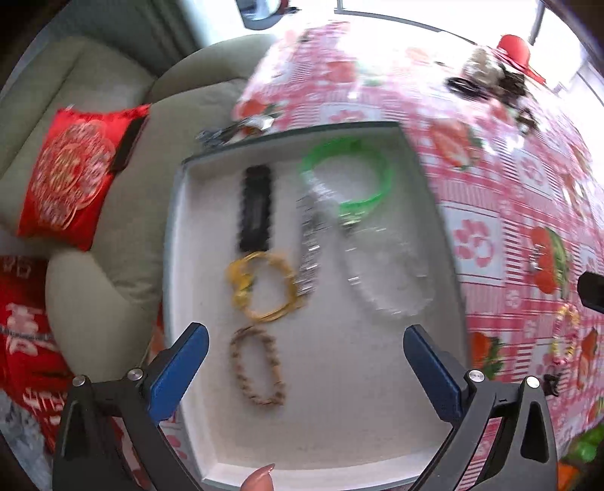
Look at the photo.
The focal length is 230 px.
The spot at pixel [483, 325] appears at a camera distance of 15 centimeters.
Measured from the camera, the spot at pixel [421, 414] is 14 centimeters away.
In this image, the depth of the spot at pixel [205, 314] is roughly 18 centimeters.
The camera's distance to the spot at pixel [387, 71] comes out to 25 centimeters.
